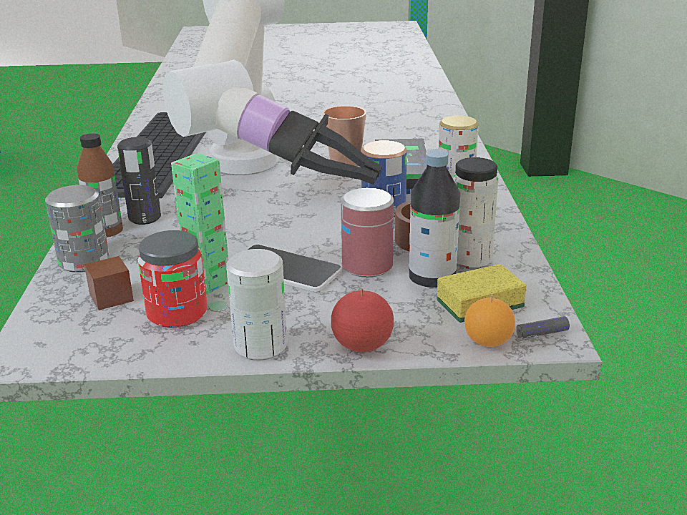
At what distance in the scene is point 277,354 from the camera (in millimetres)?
1001

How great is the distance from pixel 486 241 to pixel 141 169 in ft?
1.798

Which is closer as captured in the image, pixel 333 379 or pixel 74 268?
pixel 333 379

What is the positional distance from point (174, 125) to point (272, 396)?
118.2 centimetres

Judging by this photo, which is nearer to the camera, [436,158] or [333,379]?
[333,379]

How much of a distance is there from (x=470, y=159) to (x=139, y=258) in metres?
0.473

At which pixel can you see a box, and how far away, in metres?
(203,212), 1.089 metres

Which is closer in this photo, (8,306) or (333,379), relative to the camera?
(333,379)

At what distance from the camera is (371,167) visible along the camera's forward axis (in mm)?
1204

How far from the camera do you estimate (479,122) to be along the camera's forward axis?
398.2cm

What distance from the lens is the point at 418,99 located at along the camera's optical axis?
1919 mm

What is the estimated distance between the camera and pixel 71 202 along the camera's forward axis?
1156 mm

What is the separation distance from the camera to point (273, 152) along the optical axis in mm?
1216

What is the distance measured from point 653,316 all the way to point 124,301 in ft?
6.449

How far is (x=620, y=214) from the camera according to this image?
3276mm

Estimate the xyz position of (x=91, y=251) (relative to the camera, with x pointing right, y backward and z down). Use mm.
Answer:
(-364, -1192, -9)

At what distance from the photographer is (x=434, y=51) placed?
4.017 m

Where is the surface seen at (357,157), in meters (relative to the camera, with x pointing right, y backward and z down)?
(0.020, -1.210, -0.146)
